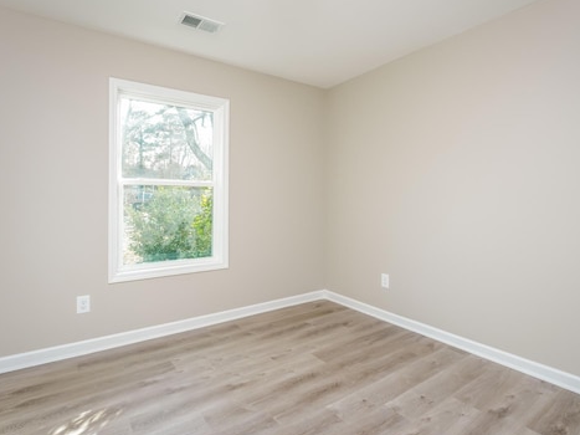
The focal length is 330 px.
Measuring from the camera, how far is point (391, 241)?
3.26 metres

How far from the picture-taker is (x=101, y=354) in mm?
2688

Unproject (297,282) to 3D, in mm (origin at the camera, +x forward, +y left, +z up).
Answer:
(3857, -97, -742)

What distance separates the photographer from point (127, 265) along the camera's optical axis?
2944 mm

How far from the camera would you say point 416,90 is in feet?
9.60

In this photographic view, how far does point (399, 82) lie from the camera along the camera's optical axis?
3077 millimetres

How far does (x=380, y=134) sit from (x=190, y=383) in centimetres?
271

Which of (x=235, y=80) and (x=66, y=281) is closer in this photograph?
(x=66, y=281)

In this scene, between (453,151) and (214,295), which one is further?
(214,295)

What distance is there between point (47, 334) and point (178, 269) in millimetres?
1012

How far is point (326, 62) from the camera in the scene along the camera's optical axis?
10.4 ft

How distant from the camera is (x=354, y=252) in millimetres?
3688

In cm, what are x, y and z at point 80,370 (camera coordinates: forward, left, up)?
(245, 147, -107)

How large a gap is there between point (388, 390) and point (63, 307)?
7.94 ft

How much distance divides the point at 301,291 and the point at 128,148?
2.34 metres

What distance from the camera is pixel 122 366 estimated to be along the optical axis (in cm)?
252

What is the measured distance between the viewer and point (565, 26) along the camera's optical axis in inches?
78.8

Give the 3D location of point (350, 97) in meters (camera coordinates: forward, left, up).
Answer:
(3.64, -0.70, 1.36)

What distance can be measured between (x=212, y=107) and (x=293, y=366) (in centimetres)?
242

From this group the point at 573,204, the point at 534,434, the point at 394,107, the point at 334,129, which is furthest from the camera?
the point at 334,129

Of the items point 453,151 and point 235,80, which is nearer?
point 453,151

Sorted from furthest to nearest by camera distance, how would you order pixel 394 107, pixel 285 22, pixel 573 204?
1. pixel 394 107
2. pixel 285 22
3. pixel 573 204

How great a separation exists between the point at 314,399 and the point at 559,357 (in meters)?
1.63
